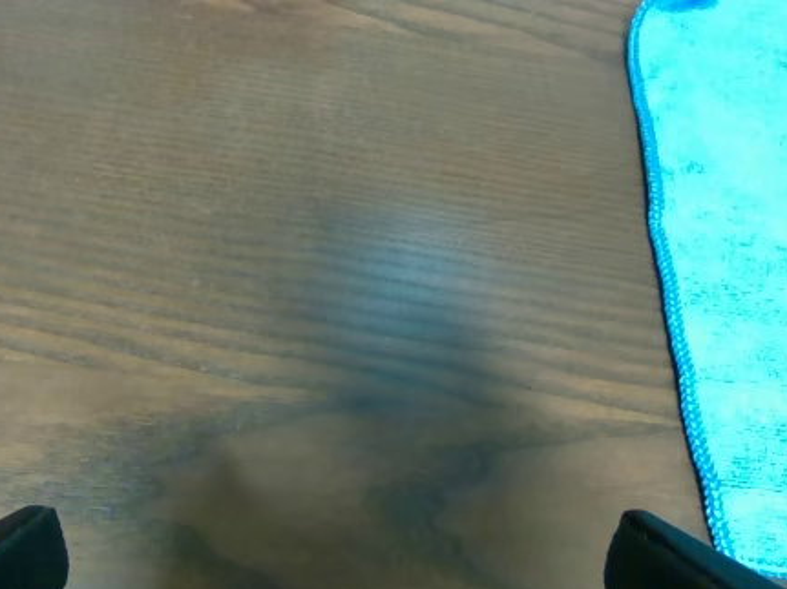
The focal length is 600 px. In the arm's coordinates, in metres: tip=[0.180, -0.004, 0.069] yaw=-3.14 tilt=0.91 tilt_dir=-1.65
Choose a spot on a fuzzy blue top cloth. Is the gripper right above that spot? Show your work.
Fuzzy blue top cloth: at (775, 155)
Where the gripper would land: (293, 572)
Error right in the picture ≈ 0.210 m
Error up in the picture ≈ 0.179 m
Picture right, in the arm's axes = (cos(yaw), sin(yaw)) = (cos(-3.14), sin(-3.14)) = (-1.000, -0.002)
Picture up, in the arm's axes = (-sin(yaw), cos(yaw)) = (0.002, -1.000)
Move = error right · picture right + error up · picture up = 0.210 · (-1.000, -0.002) + 0.179 · (0.002, -1.000) = (-0.210, -0.179) m
New position = tip + move = (0.180, -0.004) + (-0.210, -0.179) = (-0.030, -0.183) m
Length of the move = √((-0.210)² + (-0.179)²) = 0.276 m
Lined up (within 0.02 m)? 0.276 ≥ 0.02, so no
